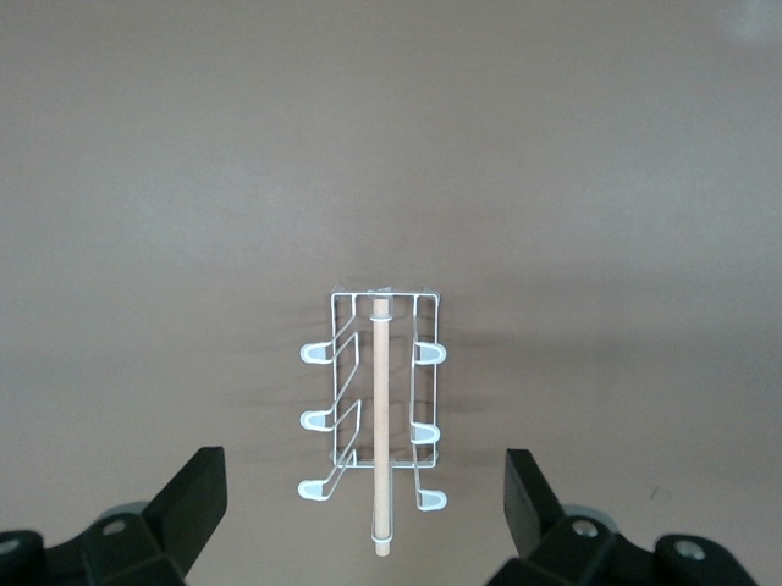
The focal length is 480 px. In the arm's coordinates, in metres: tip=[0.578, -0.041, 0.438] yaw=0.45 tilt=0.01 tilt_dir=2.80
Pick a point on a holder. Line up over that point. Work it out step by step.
Holder: pixel (380, 414)
Going straight down, the gripper lands at: (386, 344)
Error right in the image ≈ -0.008 m
Error up in the image ≈ -0.066 m
Image right, in the arm's axes = (cos(yaw), sin(yaw)) = (cos(0.45), sin(0.45)) = (0.900, 0.435)
Image up, in the arm's axes = (-sin(yaw), cos(yaw)) = (-0.435, 0.900)
Move = error right × image right + error up × image up = -0.008 × (0.900, 0.435) + (-0.066) × (-0.435, 0.900) = (0.022, -0.063) m
New position = tip + move = (0.578, -0.041) + (0.022, -0.063) = (0.600, -0.104) m
Distance to move = √(0.022² + (-0.063)²) = 0.067 m
Lined up already (within 0.02 m)? 0.067 ≥ 0.02, so no
